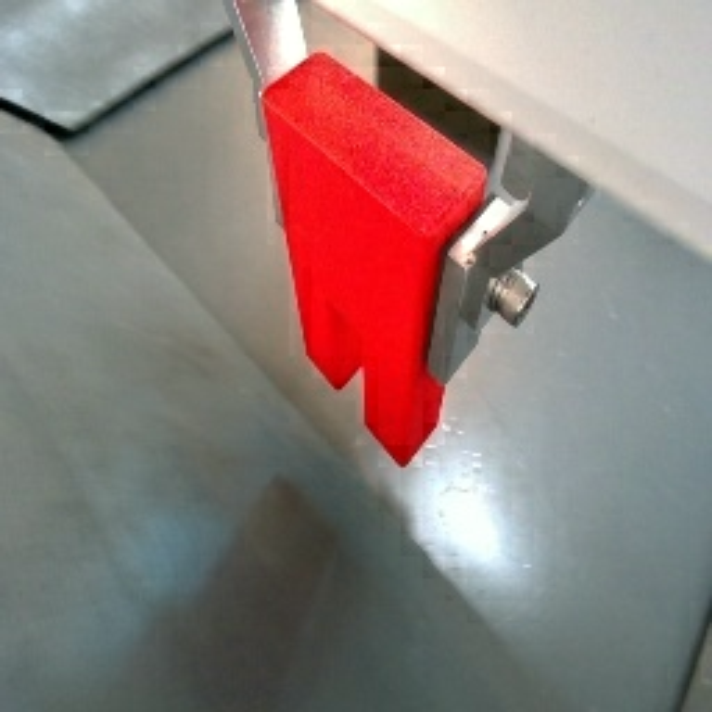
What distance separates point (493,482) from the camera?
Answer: Roughly 22.9 centimeters.
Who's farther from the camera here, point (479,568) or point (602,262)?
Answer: Point (602,262) is deeper.
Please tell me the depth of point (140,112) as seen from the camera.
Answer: Roughly 39.5 centimeters.
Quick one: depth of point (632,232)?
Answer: It's roughly 30.2 centimeters from the lens.
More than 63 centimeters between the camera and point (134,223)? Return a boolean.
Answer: false
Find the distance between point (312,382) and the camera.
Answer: Around 26.1 centimeters.
